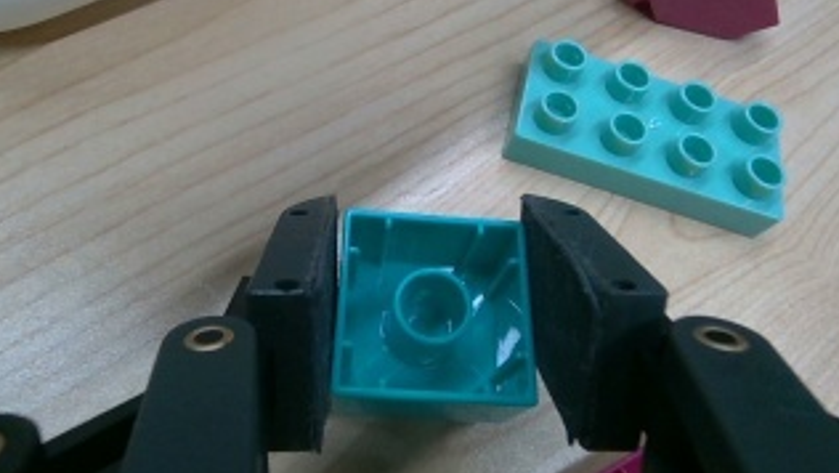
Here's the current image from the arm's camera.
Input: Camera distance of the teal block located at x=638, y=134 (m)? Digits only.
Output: 0.131
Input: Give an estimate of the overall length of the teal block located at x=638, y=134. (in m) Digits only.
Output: 0.062
